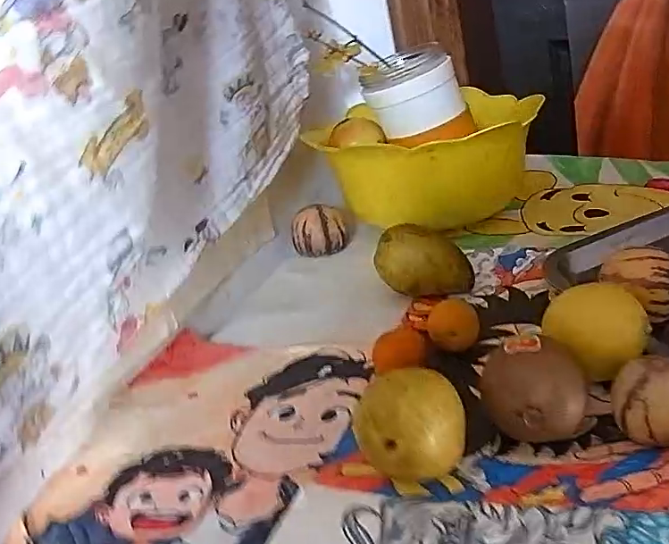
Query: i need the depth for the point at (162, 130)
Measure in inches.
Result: about 17.4 in
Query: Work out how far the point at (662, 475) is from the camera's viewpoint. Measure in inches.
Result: about 10.8 in
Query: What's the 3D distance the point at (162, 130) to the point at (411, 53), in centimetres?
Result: about 24.4 cm
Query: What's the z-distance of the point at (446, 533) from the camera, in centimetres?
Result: about 27.1 cm
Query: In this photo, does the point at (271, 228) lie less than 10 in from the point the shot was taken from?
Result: no
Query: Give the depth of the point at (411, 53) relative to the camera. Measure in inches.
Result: about 22.5 in
